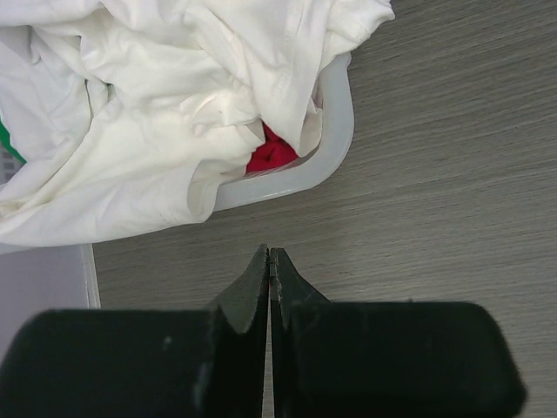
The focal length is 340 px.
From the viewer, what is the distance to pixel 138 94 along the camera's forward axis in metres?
0.191

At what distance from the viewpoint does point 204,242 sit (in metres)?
0.317

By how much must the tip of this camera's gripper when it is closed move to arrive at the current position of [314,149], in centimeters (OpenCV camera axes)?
(2.4, -5.5, 5.4)

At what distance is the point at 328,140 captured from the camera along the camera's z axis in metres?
0.181

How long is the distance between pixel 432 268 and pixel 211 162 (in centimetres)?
18.7

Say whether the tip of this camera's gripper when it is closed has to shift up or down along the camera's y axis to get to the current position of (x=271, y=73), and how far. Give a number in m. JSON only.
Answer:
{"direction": "up", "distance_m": 0.093}

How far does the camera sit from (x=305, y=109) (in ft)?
0.604

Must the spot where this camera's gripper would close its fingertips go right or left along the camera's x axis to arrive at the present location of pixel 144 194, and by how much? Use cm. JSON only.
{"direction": "left", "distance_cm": 6.8}

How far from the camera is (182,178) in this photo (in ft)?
0.577

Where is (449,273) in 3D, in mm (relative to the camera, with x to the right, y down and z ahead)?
(131, 48, 260)

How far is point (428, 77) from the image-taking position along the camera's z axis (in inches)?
10.49

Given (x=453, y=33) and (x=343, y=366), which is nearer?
(x=343, y=366)

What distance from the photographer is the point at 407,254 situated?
0.269 meters

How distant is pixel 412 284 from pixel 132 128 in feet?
0.770

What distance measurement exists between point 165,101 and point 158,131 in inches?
0.97

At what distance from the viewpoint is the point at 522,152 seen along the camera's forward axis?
0.248 metres

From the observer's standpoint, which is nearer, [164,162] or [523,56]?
[164,162]

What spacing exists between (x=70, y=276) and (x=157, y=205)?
0.290m

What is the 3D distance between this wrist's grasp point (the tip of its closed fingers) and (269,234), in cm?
15.1

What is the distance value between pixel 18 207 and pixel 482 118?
344mm

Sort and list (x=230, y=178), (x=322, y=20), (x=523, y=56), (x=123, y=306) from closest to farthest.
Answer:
(x=322, y=20) → (x=230, y=178) → (x=523, y=56) → (x=123, y=306)

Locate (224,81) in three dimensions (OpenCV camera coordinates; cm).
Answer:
(-3.2, -7.7, 20.4)

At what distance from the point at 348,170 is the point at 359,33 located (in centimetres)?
12.7

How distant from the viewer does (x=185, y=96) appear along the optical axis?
206mm

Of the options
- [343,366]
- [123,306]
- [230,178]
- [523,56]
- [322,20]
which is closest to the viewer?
[343,366]

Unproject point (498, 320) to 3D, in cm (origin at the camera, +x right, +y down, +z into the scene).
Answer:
(16.3, 8.1, 25.1)

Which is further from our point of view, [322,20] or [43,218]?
[43,218]
